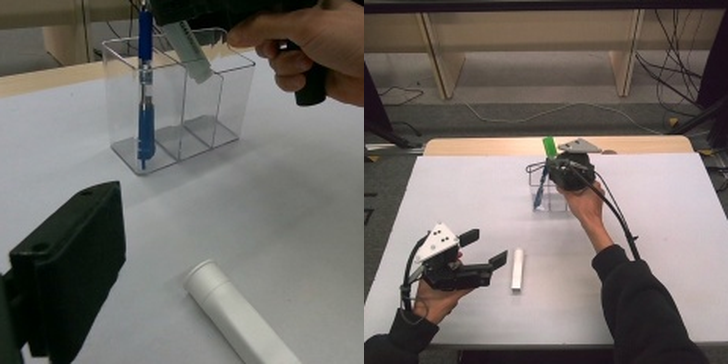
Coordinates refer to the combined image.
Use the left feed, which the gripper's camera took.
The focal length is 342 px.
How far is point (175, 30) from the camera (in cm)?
27.7
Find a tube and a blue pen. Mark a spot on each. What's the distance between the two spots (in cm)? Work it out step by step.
Tube: at (235, 312), depth ~ 19.5 cm
Blue pen: at (145, 87), depth ~ 25.2 cm
Gap in the image plane ~ 15.7 cm
Depth gap = 25.2 - 19.5 = 5.7 cm
Total distance = sqrt(gap in the image plane**2 + depth gap**2) = sqrt(15.7**2 + 5.7**2) = 16.7 cm
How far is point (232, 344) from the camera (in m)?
0.19
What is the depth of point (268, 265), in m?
0.25
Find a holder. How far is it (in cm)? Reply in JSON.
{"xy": [208, 104], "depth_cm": 30.8}
